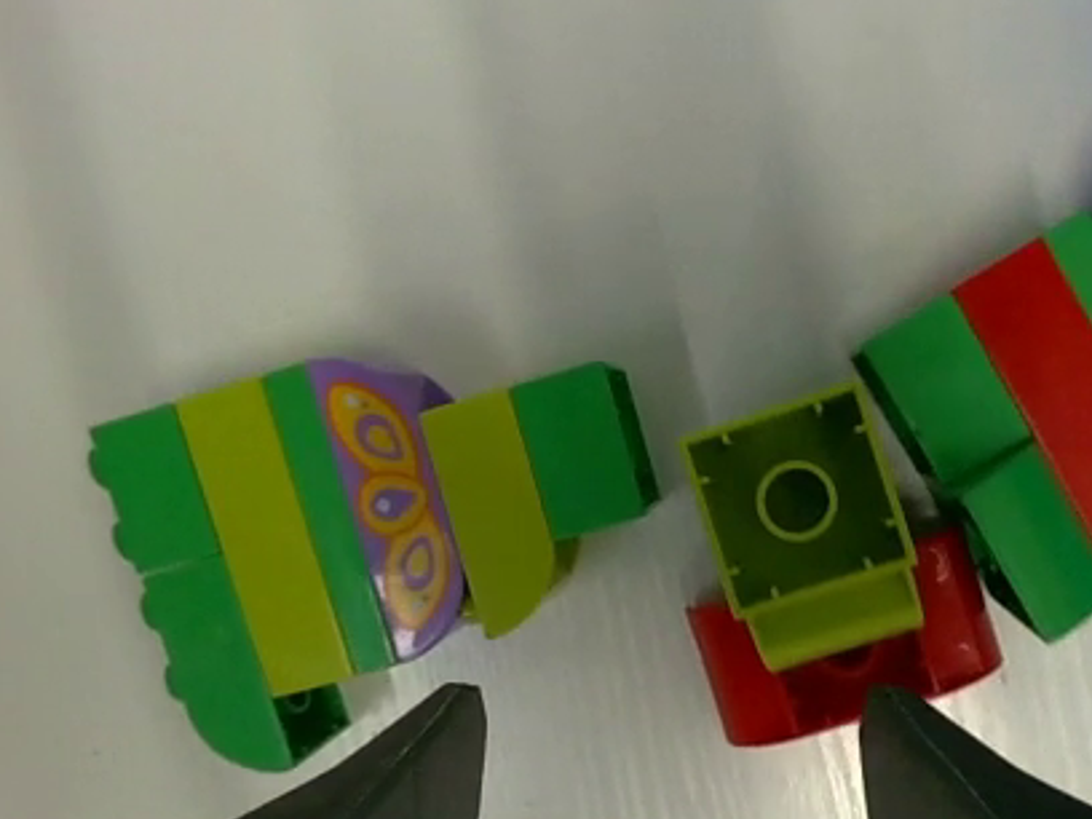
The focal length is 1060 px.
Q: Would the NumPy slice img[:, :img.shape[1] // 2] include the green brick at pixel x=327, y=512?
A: yes
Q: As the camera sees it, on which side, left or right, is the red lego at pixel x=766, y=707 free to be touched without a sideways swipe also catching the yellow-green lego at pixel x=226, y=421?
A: right
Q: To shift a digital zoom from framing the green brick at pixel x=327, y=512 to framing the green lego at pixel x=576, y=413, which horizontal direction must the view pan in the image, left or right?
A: right
